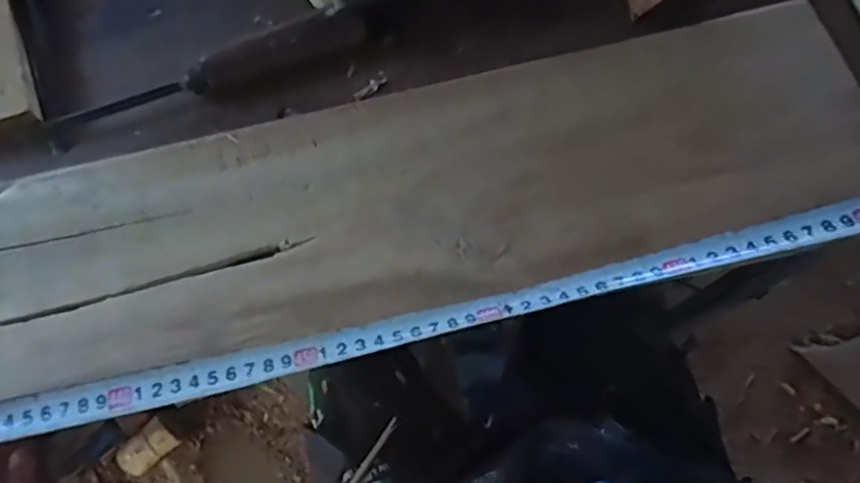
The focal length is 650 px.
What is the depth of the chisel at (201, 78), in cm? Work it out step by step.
Edge pixels: (46, 135), (363, 18)
Physical size ~ 21.7 cm
Size in the image = sqrt((363 - 46)**2 + (135 - 18)**2) = 338 px
Depth = focal length * physical size / size in the image = 650 * 21.7 / 338 = 41.7 cm
